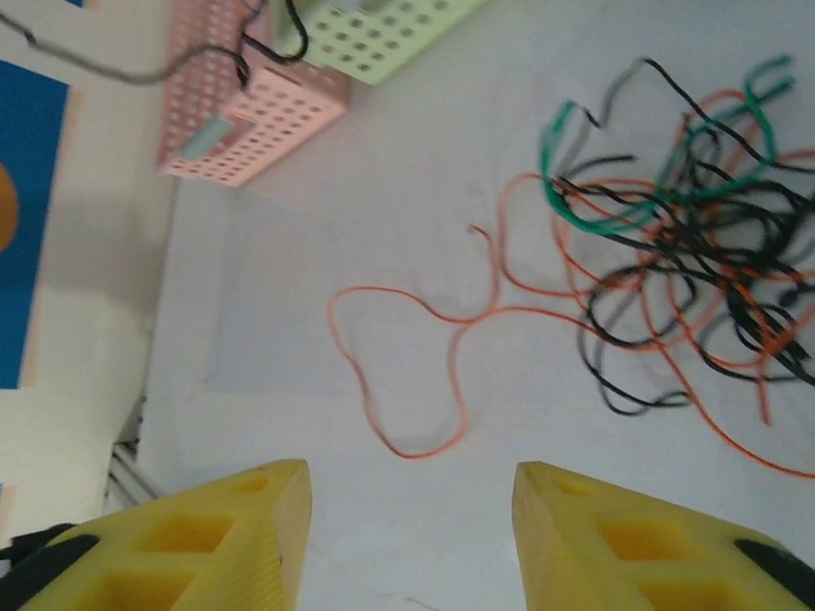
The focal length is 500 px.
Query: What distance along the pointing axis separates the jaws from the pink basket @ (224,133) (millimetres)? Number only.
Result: 348
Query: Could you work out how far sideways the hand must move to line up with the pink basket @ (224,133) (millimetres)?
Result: left: 149
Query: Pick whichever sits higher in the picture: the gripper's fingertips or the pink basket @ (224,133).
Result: the pink basket @ (224,133)
